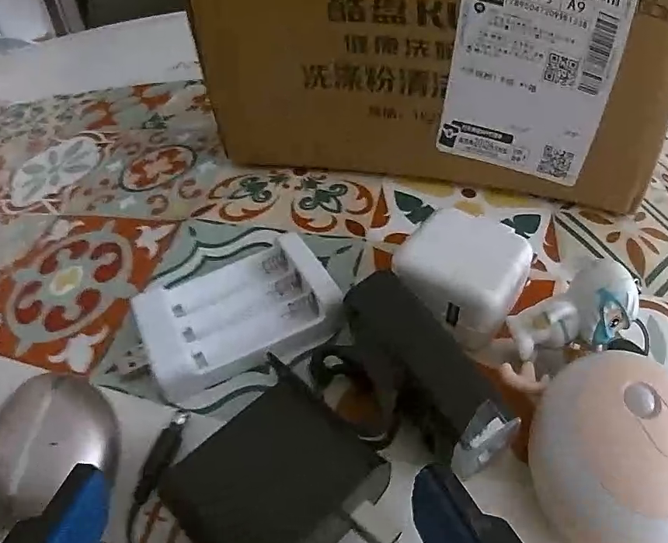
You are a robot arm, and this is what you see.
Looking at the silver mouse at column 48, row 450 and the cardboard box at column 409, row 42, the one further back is the cardboard box.
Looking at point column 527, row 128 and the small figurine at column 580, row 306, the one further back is point column 527, row 128.
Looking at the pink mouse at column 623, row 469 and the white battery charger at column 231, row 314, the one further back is the white battery charger.
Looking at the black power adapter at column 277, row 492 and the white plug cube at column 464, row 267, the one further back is the white plug cube.
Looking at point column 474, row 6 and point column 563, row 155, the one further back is point column 563, row 155.
